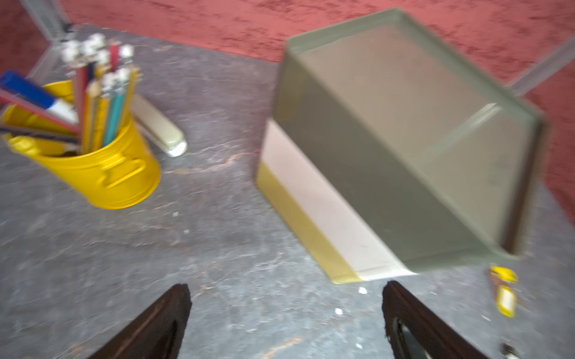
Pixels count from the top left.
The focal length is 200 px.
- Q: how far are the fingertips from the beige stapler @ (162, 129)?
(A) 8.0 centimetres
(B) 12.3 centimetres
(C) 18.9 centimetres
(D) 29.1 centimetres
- D
